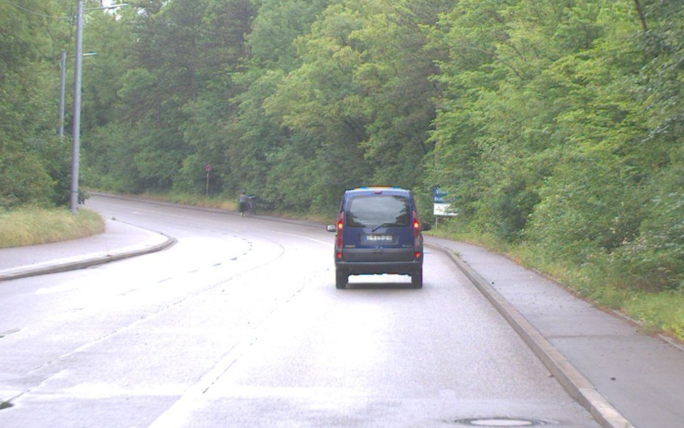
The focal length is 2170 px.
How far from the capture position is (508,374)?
68.1 feet

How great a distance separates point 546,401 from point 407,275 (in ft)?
68.1

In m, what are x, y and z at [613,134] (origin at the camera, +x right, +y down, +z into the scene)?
(6.07, -1.76, 48.30)

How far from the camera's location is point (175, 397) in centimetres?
1795

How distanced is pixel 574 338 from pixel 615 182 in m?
19.0

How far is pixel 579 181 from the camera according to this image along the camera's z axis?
168ft

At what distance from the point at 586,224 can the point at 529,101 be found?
23.6 meters

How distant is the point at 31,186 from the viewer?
72.4 m

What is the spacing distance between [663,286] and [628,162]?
13375 mm

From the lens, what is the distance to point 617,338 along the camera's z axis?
2401cm

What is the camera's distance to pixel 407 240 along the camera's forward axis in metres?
38.8

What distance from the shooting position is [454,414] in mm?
16709

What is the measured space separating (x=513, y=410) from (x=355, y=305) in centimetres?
1575

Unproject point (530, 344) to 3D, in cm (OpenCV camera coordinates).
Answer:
(215, 148, 2467)

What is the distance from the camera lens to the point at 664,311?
1059 inches

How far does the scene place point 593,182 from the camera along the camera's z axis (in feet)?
169

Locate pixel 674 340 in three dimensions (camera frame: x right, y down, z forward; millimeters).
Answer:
(3631, 1374, 23657)

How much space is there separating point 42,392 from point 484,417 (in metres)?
4.09
